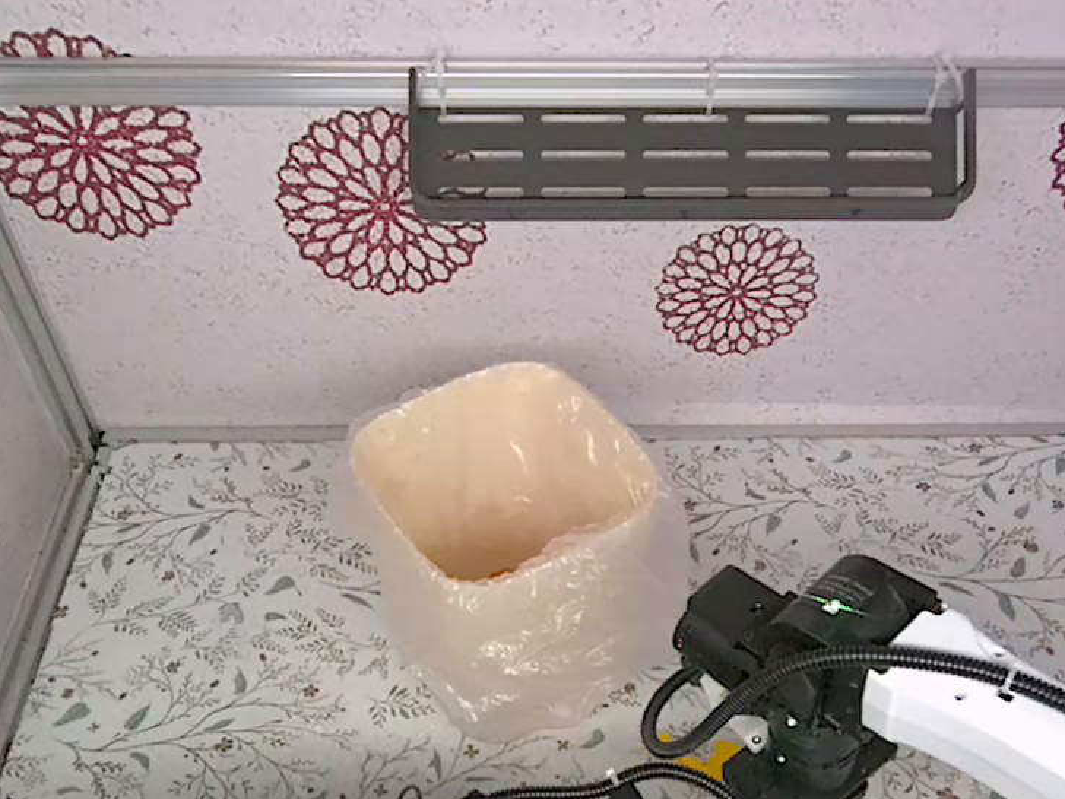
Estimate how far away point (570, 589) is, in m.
0.796
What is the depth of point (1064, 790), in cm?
49.3
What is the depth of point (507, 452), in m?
0.979
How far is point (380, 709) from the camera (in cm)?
101.6
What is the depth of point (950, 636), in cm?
54.7
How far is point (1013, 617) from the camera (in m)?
1.086
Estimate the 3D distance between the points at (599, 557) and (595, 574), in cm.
1.4
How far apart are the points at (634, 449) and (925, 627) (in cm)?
35.6
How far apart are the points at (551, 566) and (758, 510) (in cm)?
45.4
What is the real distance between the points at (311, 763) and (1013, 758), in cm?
64.9
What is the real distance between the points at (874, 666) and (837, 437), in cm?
73.6
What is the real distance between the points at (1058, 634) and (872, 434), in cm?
30.8
